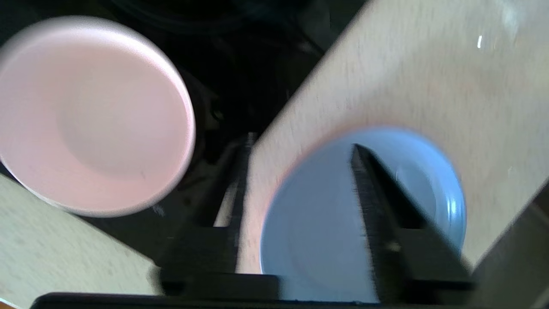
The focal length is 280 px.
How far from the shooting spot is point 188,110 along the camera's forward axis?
215mm

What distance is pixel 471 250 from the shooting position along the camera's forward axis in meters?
0.317

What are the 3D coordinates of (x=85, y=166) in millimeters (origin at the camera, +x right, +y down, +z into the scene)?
(-143, 7, 208)

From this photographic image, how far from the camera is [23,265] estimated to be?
231 millimetres

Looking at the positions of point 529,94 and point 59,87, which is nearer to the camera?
point 59,87

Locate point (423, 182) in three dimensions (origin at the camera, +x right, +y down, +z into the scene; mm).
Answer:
(153, 26, 285)

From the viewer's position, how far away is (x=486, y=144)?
0.974 ft

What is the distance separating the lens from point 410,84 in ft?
0.877

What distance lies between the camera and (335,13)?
244 mm

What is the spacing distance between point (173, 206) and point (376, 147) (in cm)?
19.7

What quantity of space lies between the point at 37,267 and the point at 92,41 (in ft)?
0.633

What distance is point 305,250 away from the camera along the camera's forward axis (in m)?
0.270

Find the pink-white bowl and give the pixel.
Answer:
[95,116]

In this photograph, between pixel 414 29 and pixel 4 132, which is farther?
pixel 414 29

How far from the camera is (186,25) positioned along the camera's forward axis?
8.73 inches

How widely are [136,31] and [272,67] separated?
4.33 inches

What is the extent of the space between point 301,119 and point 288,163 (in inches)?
1.63

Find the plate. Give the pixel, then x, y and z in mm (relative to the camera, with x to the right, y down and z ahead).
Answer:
[317, 223], at (42, 65, 273)
